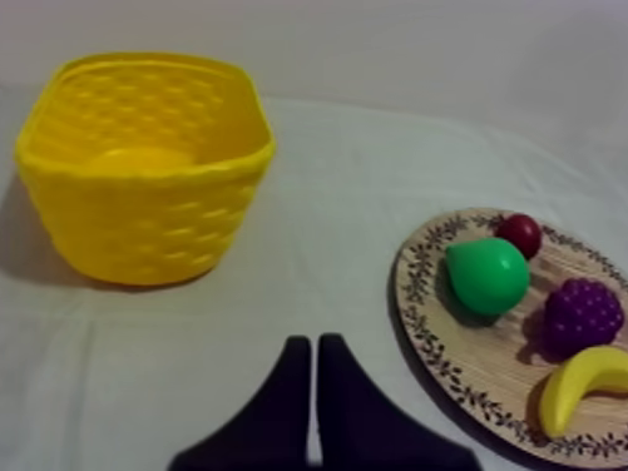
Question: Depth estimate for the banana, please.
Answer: about 338 mm

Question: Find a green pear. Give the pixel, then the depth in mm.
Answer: column 488, row 274, 381 mm

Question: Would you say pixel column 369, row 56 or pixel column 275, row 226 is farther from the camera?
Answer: pixel column 369, row 56

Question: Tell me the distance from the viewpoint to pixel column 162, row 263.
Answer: about 344 mm

